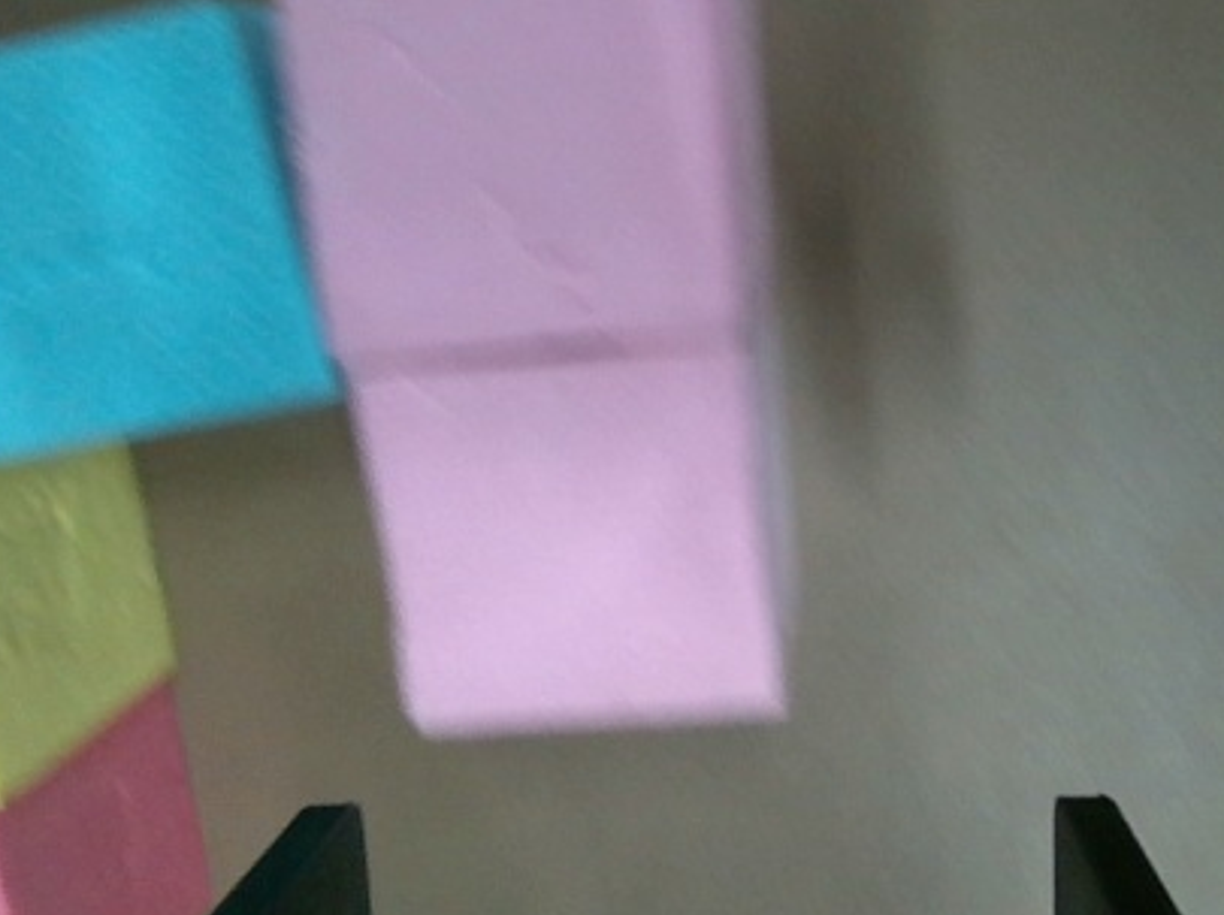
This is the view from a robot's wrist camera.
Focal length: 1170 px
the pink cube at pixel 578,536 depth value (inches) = 7.1
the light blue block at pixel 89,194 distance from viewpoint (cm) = 17.0
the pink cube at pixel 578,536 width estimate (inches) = 2.4
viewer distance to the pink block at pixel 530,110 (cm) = 16.7
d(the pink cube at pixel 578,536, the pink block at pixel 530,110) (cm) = 6.4
